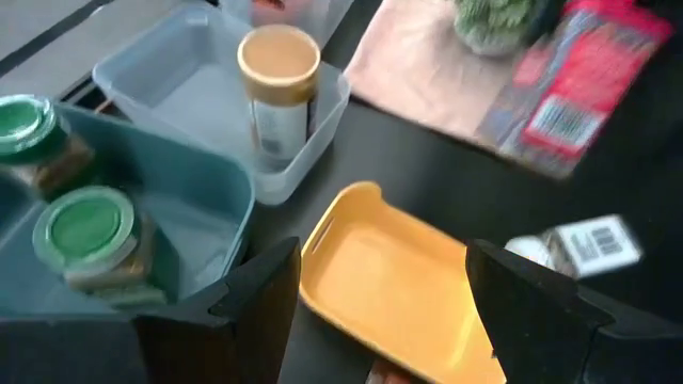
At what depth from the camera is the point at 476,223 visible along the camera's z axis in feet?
1.088

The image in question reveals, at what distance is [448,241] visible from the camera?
0.277 meters

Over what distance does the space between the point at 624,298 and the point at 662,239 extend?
0.089 m

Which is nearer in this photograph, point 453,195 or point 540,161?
point 540,161

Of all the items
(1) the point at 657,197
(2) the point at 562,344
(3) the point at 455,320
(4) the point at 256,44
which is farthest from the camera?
(1) the point at 657,197

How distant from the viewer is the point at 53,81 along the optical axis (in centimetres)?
34.9

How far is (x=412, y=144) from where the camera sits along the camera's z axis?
1.197 ft

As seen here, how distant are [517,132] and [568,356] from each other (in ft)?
0.485

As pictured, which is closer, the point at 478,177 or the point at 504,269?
the point at 504,269

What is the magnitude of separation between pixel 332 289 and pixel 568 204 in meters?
0.260

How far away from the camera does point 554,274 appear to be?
79 millimetres

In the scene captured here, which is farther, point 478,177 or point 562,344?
point 478,177

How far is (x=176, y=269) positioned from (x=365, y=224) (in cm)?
15.4

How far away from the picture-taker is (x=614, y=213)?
356 mm

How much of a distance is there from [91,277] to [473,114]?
37.2 cm

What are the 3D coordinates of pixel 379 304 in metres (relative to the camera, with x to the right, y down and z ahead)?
(0.028, 0.089, 0.283)

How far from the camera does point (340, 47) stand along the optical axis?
16.44 inches

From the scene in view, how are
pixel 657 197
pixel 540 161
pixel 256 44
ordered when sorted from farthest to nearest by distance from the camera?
pixel 657 197 > pixel 256 44 > pixel 540 161

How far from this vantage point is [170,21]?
0.318 metres

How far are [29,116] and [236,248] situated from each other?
0.142m

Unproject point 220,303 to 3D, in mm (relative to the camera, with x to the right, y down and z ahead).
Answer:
(-24, 20, 65)

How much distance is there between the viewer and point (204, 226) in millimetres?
295

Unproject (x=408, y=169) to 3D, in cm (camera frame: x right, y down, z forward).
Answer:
(6.4, -2.7, 35.0)
